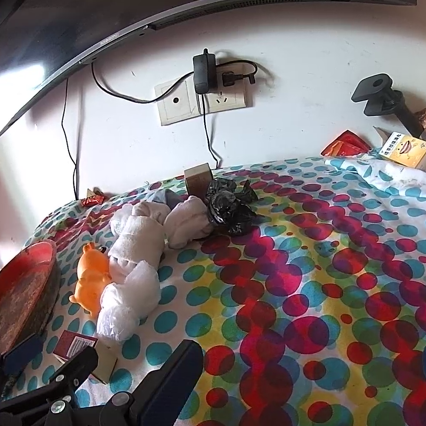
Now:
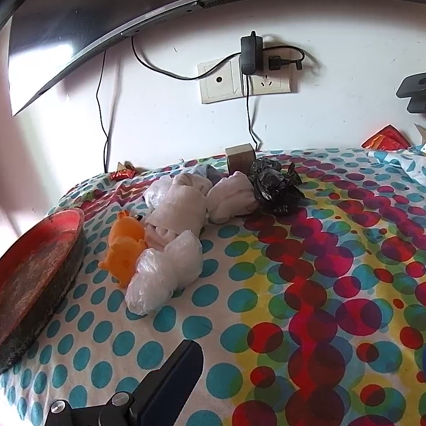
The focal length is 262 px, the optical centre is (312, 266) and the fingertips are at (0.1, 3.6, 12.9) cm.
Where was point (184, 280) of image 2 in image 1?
[145, 308]
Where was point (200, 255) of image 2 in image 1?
[158, 284]
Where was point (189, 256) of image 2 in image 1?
[147, 285]
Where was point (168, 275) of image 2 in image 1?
[131, 305]
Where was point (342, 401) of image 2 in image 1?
[290, 418]
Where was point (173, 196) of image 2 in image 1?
[131, 227]
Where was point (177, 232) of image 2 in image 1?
[136, 263]
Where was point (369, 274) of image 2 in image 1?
[317, 290]
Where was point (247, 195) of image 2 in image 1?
[201, 219]
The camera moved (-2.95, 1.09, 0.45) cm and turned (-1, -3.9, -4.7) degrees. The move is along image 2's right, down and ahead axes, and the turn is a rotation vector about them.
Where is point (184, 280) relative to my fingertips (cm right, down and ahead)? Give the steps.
Match in image 1: (145, 308)
Lens distortion: too large to triangulate
Estimated depth ≈ 20.3 cm
Right of the camera ≈ -10.9 cm
Down from the camera ≈ 1.2 cm
Offset = (right, down, depth) − fingertips = (-10.9, 1.2, 20.3) − (0.1, 3.6, 12.9) = (-11.0, -2.4, 7.4) cm
Is that point where the fingertips would close? no
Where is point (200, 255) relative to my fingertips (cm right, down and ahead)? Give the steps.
Match in image 1: (158, 284)
Lens distortion: too large to triangulate
Estimated depth ≈ 21.1 cm
Right of the camera ≈ -9.7 cm
Down from the camera ≈ -0.9 cm
Offset = (right, down, depth) − fingertips = (-9.7, -0.9, 21.1) − (0.1, 3.6, 12.9) = (-9.8, -4.5, 8.2) cm
Is that point where the fingertips would close? no
